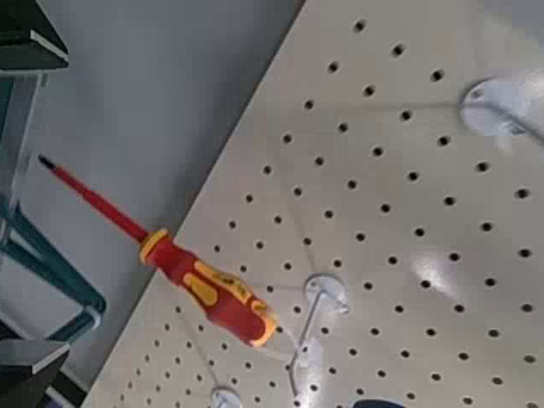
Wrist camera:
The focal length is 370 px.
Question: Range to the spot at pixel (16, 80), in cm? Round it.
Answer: Somewhere near 24 centimeters.

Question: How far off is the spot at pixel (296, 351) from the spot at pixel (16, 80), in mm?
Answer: roughly 299 millimeters

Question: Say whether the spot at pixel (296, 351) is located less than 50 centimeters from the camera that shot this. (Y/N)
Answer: Y

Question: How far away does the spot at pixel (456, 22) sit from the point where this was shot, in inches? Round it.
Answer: Estimated at 9 inches.

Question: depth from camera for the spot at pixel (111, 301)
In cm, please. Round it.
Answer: I'd estimate 43 centimeters.

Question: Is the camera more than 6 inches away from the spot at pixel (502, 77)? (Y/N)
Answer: Y

